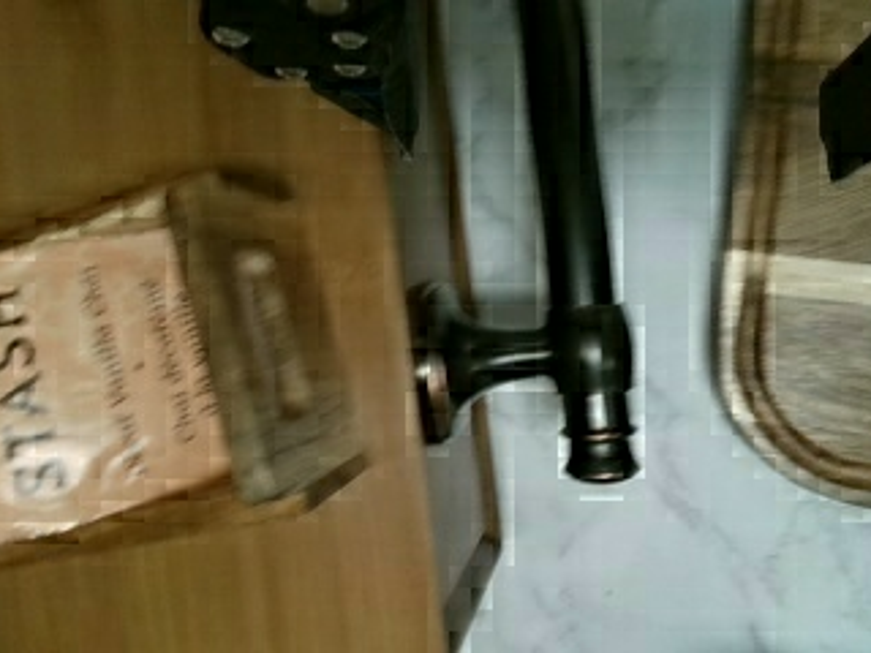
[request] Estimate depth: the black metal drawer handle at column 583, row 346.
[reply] roughly 26.0cm
